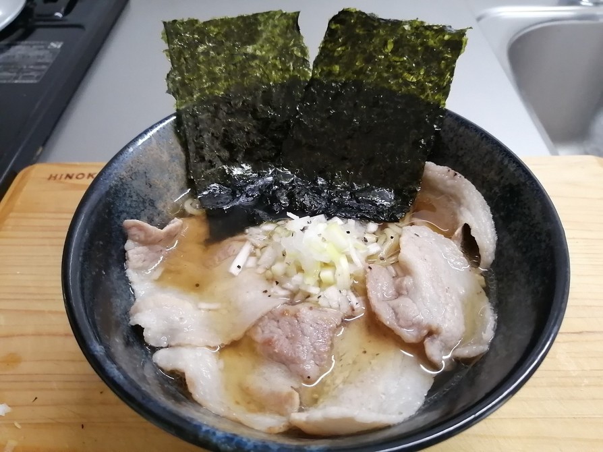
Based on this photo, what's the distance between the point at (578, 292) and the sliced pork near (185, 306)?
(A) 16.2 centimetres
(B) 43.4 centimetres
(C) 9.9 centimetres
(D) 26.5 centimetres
A
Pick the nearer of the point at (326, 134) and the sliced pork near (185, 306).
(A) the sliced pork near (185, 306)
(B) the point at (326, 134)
A
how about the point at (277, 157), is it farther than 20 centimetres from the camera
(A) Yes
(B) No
A
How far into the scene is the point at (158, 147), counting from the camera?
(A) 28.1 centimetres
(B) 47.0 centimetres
A
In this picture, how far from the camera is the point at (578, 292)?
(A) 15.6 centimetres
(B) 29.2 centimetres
B
